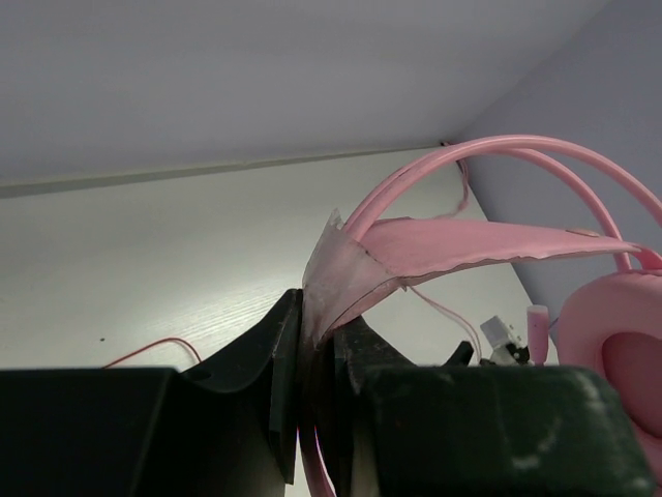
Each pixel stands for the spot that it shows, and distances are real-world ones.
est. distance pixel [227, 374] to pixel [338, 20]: 0.514 meters
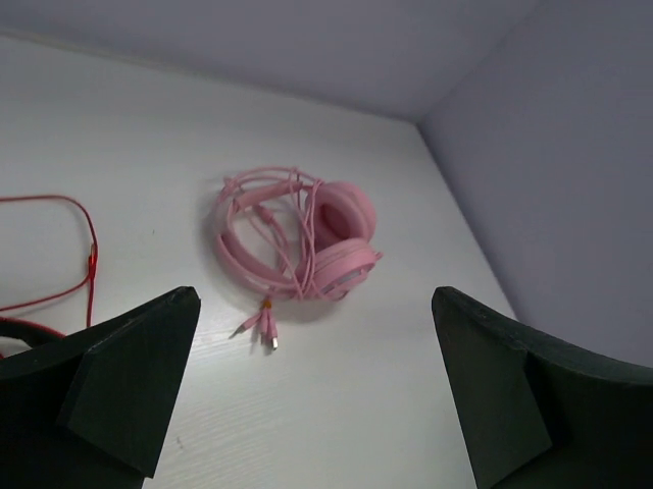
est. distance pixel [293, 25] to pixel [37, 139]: 0.400 meters
